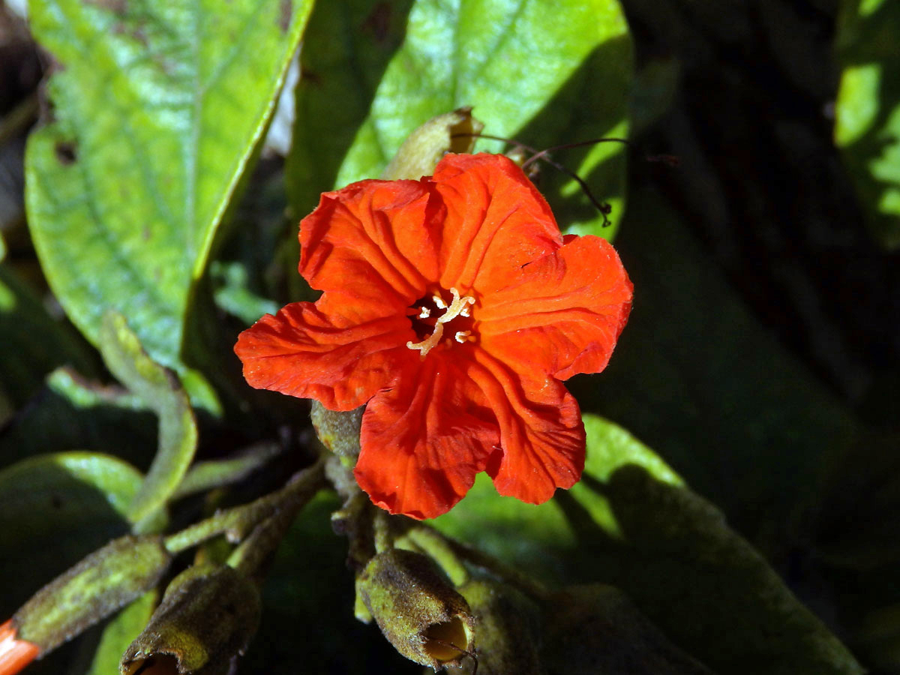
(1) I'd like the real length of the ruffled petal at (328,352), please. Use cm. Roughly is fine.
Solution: It's 2 cm long.
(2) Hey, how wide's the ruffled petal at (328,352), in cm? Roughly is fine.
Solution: About 1 cm.
